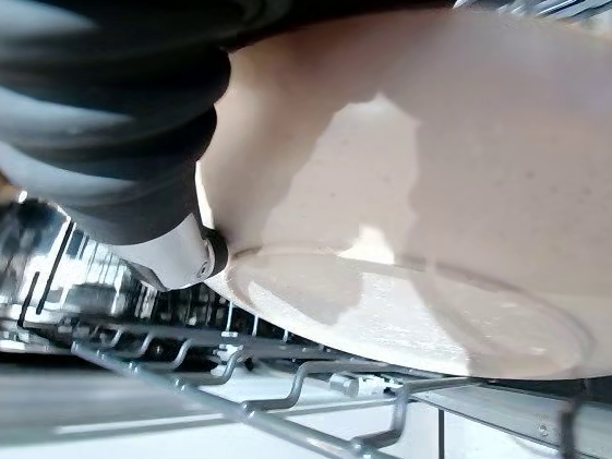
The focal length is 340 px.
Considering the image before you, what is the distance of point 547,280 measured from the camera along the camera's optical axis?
0.097 meters

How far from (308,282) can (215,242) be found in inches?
1.55

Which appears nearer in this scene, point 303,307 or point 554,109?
point 554,109

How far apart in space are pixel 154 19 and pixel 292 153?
54mm

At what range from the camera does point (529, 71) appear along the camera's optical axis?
7.1 centimetres

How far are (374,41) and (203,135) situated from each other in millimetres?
40

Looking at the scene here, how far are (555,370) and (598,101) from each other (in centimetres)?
13.0

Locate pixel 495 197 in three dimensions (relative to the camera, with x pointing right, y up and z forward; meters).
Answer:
(0.045, 0.007, 0.087)

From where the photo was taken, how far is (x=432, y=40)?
0.072m

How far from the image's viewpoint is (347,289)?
0.128 m

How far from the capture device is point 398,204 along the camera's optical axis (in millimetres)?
94

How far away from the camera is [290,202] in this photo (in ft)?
0.343

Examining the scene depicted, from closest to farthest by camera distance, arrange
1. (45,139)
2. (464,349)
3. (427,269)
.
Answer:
(45,139)
(427,269)
(464,349)

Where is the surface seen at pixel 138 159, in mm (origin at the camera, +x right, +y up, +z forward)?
(-29, 12, 58)

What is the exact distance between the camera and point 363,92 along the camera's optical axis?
80 mm

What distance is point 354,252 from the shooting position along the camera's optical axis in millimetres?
103

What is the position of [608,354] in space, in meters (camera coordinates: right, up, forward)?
(0.107, -0.045, 0.131)

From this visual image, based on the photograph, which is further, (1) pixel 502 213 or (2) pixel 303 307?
(2) pixel 303 307

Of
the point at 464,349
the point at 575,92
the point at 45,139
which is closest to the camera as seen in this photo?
the point at 45,139

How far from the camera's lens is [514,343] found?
140mm

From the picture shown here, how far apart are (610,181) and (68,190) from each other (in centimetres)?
10.8

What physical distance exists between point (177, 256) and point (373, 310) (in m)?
0.084
